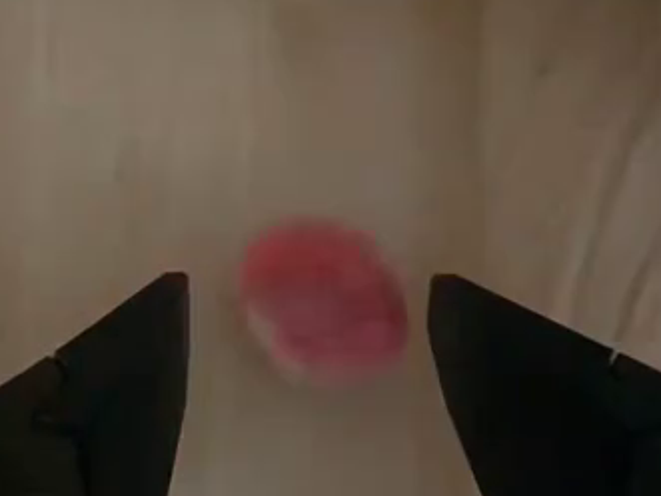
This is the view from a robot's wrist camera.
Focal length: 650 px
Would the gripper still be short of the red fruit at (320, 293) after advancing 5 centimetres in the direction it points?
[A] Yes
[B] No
B

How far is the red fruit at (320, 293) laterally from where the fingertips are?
right: 0.4 centimetres

